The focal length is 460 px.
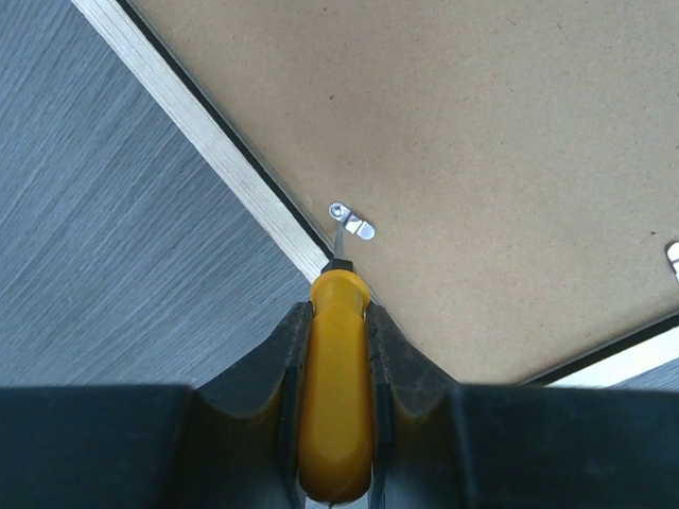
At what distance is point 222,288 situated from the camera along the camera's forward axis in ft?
0.809

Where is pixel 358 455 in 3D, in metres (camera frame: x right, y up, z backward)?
(0.004, -0.039, -0.087)

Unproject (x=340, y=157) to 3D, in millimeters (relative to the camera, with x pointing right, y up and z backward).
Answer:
(0, 42, -199)

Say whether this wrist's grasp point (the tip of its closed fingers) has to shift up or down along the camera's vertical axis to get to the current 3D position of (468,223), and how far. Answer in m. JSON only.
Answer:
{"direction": "up", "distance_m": 0.032}

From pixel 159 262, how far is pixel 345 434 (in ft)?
0.617

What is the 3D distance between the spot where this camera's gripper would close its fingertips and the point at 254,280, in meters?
0.102

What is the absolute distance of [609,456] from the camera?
3.1cm

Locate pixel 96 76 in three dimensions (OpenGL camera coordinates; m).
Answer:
(-0.113, 0.083, -0.213)

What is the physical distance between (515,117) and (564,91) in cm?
1.9

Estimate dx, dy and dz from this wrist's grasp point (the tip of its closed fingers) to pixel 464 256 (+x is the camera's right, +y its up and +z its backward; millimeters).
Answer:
(57, 18, -57)

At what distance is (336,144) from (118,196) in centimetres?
12.0

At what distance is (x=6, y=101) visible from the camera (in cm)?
22.6

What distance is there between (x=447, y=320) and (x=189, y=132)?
14.6cm

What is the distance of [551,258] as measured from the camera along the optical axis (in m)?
0.198

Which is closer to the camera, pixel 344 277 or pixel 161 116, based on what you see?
pixel 344 277

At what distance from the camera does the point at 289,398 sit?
8.0 centimetres

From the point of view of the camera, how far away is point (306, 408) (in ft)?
0.315

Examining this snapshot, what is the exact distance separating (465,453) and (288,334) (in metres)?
0.080

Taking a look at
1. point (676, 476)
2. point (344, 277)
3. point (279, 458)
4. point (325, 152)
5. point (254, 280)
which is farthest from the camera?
point (254, 280)

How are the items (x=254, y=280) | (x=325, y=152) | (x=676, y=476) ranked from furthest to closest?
1. (x=254, y=280)
2. (x=325, y=152)
3. (x=676, y=476)

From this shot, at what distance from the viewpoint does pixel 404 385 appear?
8.1 centimetres

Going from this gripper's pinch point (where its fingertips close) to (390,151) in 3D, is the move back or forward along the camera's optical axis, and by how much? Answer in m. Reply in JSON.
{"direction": "forward", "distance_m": 0.044}

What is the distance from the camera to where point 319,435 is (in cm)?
9.0

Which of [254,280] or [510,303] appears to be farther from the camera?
[254,280]

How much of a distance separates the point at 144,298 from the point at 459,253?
0.174 meters

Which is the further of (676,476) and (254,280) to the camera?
(254,280)

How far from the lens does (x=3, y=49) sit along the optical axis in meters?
0.216
